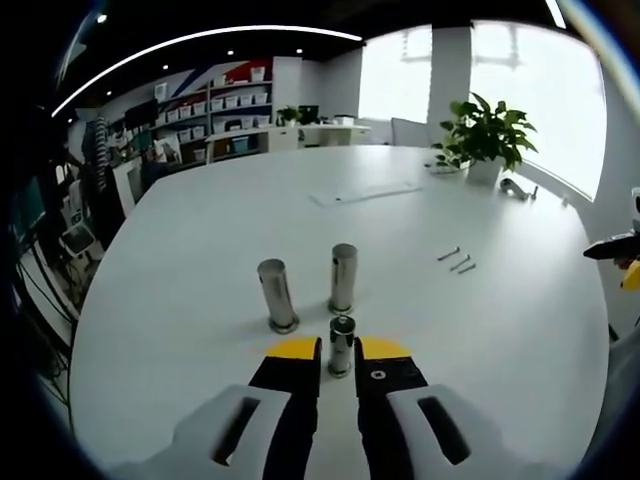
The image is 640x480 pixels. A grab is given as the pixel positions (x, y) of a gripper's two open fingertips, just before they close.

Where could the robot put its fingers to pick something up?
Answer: [[315, 303], [363, 261]]

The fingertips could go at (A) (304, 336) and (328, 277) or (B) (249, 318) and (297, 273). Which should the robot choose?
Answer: B

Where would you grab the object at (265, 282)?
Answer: [[251, 301], [303, 291]]

